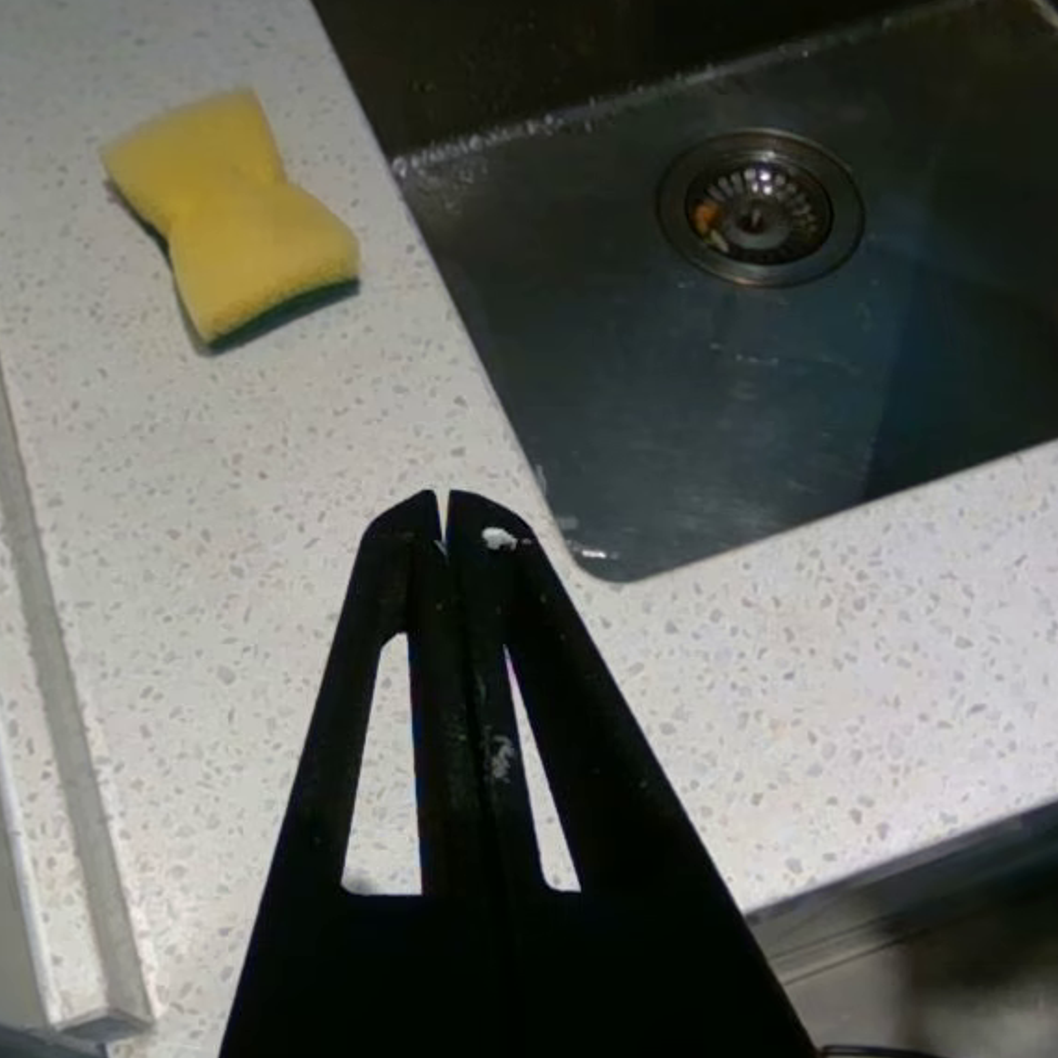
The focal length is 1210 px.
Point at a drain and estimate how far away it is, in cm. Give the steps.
Location: (763, 214)
Endpoints: (659, 207), (860, 207)
Span in the image = 860 − 659 = 201 px
Physical span ≈ 11.5 cm
Distance = focal length × physical span / span in the image = 1210 × 11.5 / 201 = 69.2 cm
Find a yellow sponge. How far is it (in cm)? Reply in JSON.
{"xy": [260, 245], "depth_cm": 40.0}
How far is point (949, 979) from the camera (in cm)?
108.3
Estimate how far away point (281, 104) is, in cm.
45.9
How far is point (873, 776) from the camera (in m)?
0.333
